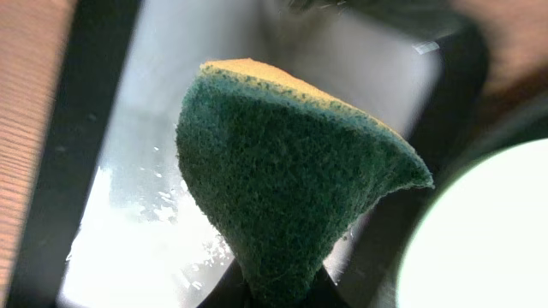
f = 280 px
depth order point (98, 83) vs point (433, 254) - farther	point (433, 254)
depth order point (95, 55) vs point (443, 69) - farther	point (443, 69)
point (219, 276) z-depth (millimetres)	192
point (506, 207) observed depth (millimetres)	182
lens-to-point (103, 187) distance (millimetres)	173
